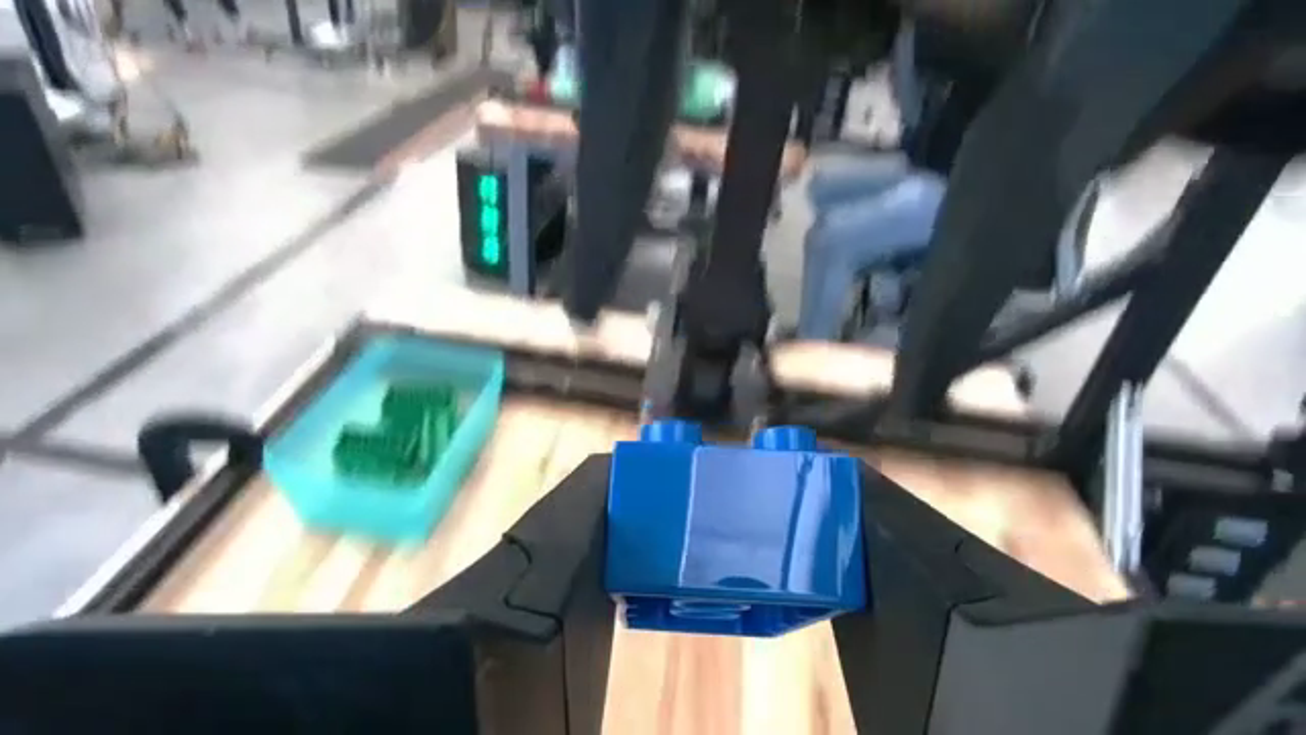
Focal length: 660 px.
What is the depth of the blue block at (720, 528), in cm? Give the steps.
Real size ≈ 3.2 cm
Opposite edges: (609, 523), (862, 536)
Size in the image = √((862 − 609)² + (536 − 523)²) = 253 px
Depth = focal length × real size / size in the image = 660 × 3.2 / 253 = 8.3 cm
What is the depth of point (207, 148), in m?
3.632
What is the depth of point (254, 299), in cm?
242.4
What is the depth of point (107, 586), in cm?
43.8
